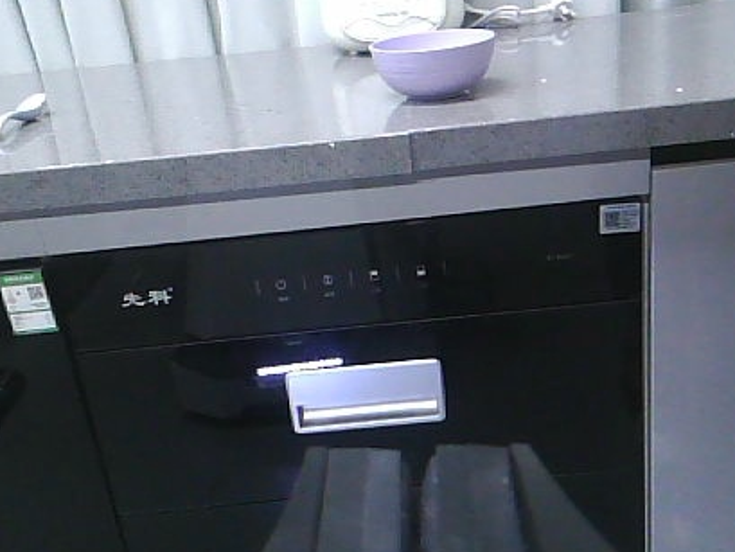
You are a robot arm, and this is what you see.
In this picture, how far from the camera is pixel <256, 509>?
approximately 1.014 meters
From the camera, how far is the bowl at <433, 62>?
approximately 0.891 meters
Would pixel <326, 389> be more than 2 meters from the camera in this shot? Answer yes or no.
no
